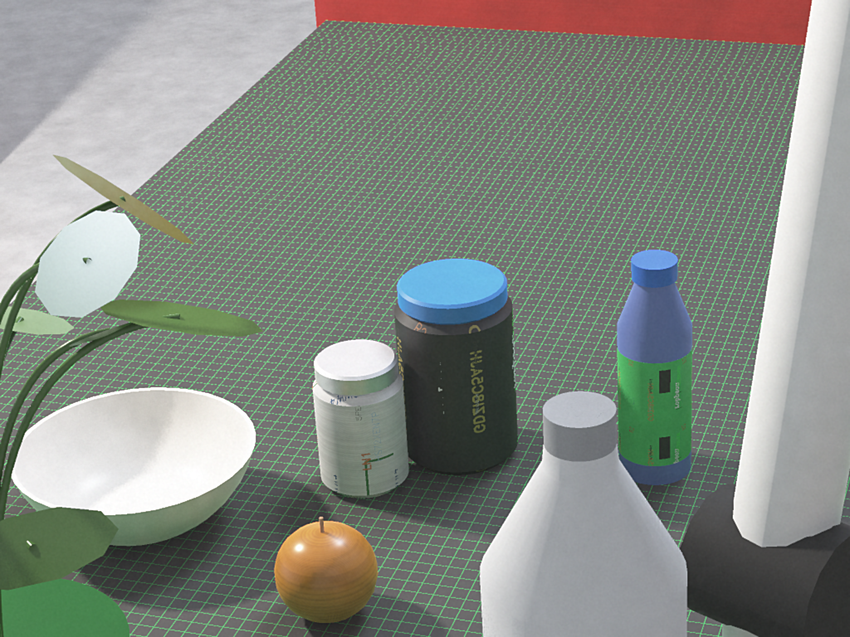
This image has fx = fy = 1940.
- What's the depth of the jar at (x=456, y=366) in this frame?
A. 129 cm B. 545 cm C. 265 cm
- A
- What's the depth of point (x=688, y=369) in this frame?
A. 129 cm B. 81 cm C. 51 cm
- A
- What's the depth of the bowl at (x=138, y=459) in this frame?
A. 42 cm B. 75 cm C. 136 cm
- C
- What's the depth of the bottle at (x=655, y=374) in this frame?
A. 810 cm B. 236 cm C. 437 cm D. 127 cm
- D
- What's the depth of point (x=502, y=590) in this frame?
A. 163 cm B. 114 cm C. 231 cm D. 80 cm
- D
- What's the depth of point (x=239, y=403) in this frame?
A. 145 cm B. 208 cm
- A
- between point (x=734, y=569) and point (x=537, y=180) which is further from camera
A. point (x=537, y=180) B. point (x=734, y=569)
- A
